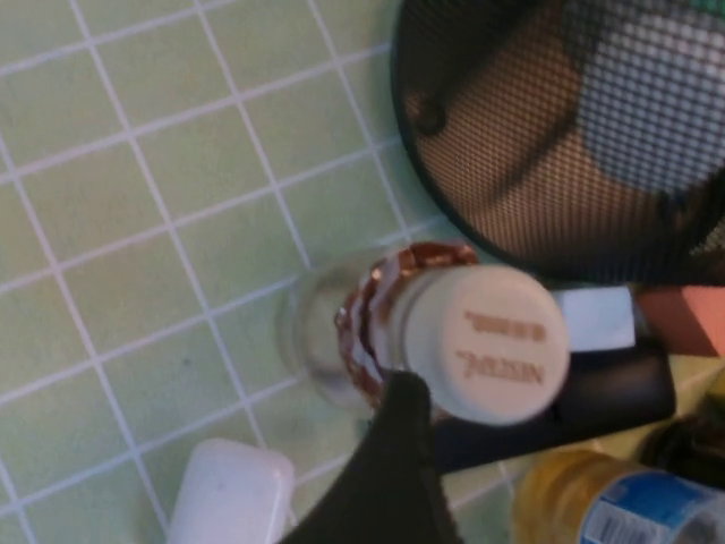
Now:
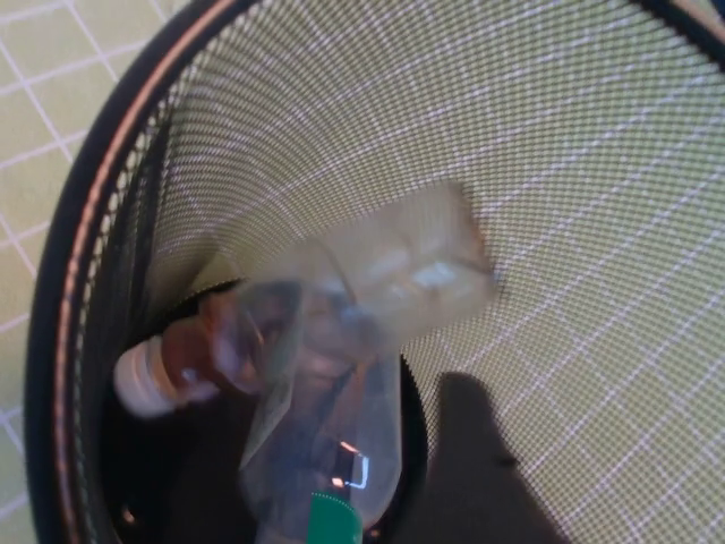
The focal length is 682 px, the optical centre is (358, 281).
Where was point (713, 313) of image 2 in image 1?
out of view
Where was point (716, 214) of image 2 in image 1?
out of view
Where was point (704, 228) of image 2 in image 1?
out of view
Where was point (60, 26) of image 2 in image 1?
out of view
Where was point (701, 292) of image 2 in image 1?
out of view
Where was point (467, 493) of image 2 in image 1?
on the gripper
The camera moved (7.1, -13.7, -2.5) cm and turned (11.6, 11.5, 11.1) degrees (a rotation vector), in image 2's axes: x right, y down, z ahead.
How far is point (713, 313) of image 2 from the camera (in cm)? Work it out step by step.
Match in image 1: out of view, so can't triangulate
Depth by eye ≈ 53.8 cm
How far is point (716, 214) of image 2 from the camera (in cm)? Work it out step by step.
Match in image 1: out of view, so can't triangulate
Depth by eye ≈ 57.3 cm
